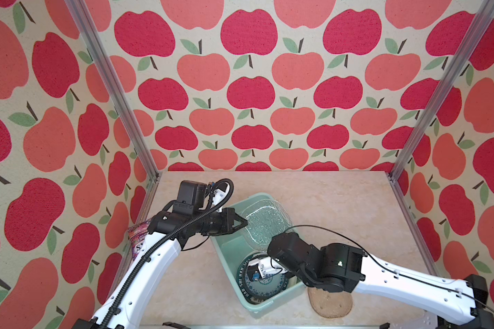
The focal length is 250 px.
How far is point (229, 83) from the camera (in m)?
0.95
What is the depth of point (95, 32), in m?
0.80
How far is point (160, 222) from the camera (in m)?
0.52
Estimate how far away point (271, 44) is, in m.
0.85
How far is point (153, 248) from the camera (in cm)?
48.3
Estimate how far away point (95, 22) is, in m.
0.78
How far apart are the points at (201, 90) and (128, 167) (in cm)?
45.0
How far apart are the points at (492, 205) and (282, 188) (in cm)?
73.5
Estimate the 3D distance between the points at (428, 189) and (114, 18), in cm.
126.4
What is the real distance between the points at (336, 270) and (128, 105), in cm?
98.0
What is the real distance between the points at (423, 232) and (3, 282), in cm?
134.5
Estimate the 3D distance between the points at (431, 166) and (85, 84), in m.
1.27
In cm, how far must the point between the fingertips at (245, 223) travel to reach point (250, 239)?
5.2
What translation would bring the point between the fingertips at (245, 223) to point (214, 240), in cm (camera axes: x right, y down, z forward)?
-9.9, 5.6, 4.3
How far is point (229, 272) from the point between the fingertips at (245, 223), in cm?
14.6
